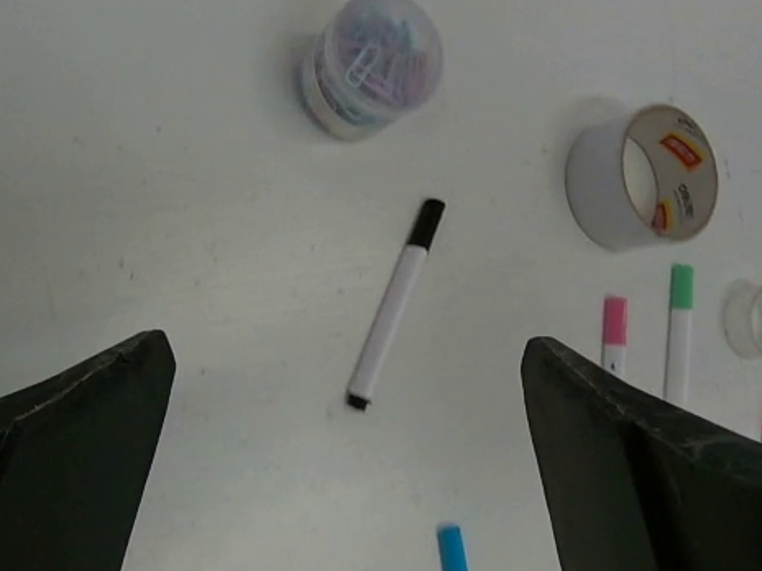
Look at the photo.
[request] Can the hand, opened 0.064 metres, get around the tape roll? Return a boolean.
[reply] False
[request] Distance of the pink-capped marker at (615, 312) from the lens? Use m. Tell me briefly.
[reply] The camera is separated from the pink-capped marker at (615, 312) by 0.408 metres.
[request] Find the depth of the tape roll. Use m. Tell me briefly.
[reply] Looking through the camera, the tape roll is about 0.413 metres away.
